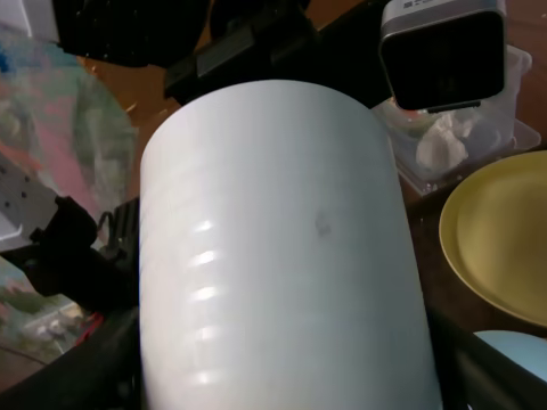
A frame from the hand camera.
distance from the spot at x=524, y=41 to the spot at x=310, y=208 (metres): 0.60
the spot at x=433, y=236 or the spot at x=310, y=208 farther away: spot at x=433, y=236
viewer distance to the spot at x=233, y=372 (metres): 0.07
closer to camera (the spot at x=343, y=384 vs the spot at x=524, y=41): spot at x=343, y=384
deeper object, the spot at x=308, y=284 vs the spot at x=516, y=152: spot at x=516, y=152
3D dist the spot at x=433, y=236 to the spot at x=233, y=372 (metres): 0.34
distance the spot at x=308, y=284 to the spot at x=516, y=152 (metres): 0.41
